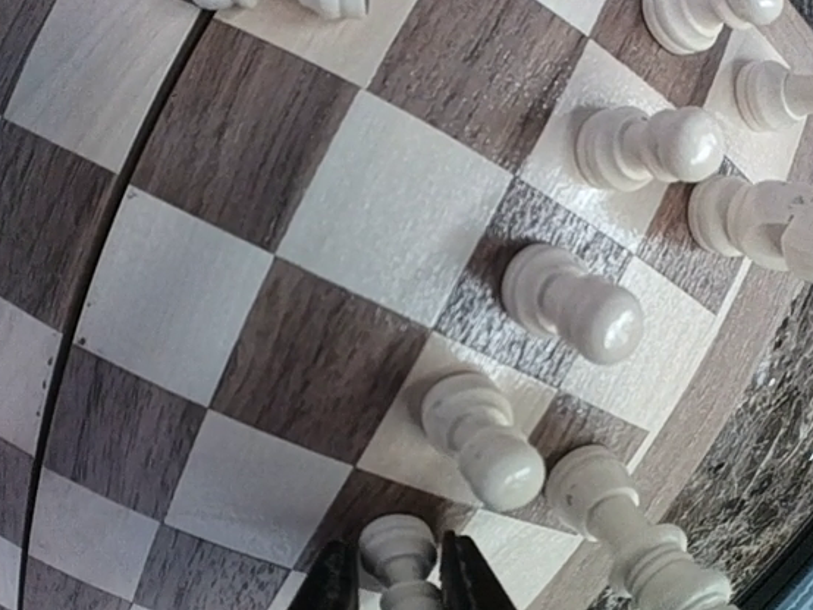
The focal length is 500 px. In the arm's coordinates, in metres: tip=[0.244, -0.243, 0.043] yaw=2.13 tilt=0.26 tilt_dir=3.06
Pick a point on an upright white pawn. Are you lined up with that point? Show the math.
Upright white pawn: pixel (398, 562)
Going straight down, the gripper lands at: (400, 558)
Error right in the picture ≈ -0.001 m
Error up in the picture ≈ 0.004 m
Picture right, in the arm's axes = (cos(yaw), sin(yaw)) = (cos(2.13), sin(2.13)) = (-0.531, 0.848)
Picture up, in the arm's axes = (-sin(yaw), cos(yaw)) = (-0.848, -0.531)
Move = error right * picture right + error up * picture up = -0.001 * (-0.531, 0.848) + 0.004 * (-0.848, -0.531) = (-0.003, -0.003) m
Goal = tip + move = (0.244, -0.243) + (-0.003, -0.003) = (0.241, -0.246) m
Distance to move = sqrt((-0.003)^2 + (-0.003)^2) = 0.004 m
Lined up (within 0.02 m)? 0.004 < 0.02, so yes
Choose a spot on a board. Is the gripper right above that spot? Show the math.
Board: pixel (372, 203)
Going straight down, the gripper lands at: (400, 558)
Error right in the picture ≈ -0.003 m
Error up in the picture ≈ 0.070 m
Picture right, in the arm's axes = (cos(yaw), sin(yaw)) = (cos(2.13), sin(2.13)) = (-0.531, 0.848)
Picture up, in the arm's axes = (-sin(yaw), cos(yaw)) = (-0.848, -0.531)
Move = error right * picture right + error up * picture up = -0.003 * (-0.531, 0.848) + 0.070 * (-0.848, -0.531) = (-0.058, -0.040) m
Goal = tip + move = (0.244, -0.243) + (-0.058, -0.040) = (0.186, -0.283) m
Distance to move = sqrt((-0.058)^2 + (-0.040)^2) = 0.070 m
Lined up (within 0.02 m)? 0.070 >= 0.02, so no
